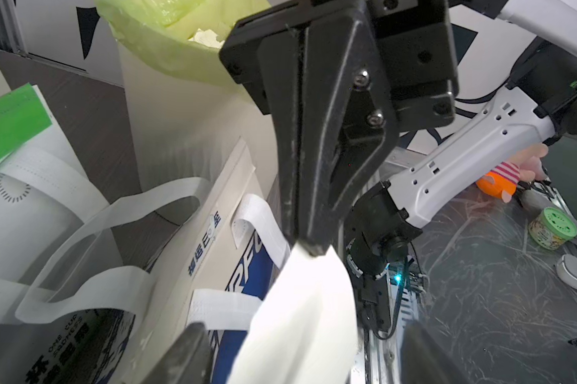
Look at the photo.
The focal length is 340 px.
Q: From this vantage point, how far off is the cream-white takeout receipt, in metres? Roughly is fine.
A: 0.10 metres
